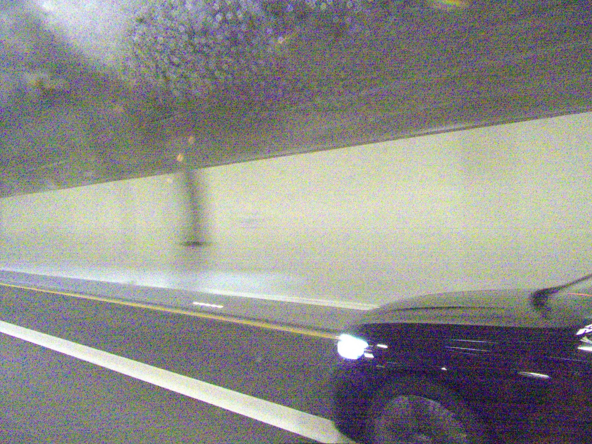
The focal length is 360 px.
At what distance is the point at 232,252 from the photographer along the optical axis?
8821 mm

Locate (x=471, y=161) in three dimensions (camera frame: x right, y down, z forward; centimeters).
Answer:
(284, -95, 576)

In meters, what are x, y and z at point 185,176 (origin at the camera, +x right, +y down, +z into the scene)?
(-2.81, -1.11, 9.44)

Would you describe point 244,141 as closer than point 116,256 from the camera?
Yes

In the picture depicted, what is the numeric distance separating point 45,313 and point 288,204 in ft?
16.9

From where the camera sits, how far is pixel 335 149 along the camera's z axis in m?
7.00

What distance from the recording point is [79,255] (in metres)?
12.9

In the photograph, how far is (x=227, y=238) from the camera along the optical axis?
8974mm

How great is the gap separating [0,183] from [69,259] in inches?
236

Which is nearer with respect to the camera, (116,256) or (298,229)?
(298,229)

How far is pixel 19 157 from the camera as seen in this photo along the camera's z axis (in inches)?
548

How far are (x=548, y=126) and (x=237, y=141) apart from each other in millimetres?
5887

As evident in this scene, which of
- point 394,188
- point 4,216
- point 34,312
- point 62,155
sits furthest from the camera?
point 4,216

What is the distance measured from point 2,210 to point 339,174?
16.8 metres

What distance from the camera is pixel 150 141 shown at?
9.76 m

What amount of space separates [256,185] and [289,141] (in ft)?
4.53

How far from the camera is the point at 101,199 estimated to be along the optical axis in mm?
12140

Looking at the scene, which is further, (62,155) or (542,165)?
(62,155)

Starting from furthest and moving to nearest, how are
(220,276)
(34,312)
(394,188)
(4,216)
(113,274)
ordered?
(4,216), (113,274), (220,276), (34,312), (394,188)

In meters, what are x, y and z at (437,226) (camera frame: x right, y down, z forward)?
(2.45, 0.08, 6.16)

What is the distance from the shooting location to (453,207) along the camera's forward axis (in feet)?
19.8

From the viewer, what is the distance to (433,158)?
6079mm

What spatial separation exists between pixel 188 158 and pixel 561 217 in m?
7.83
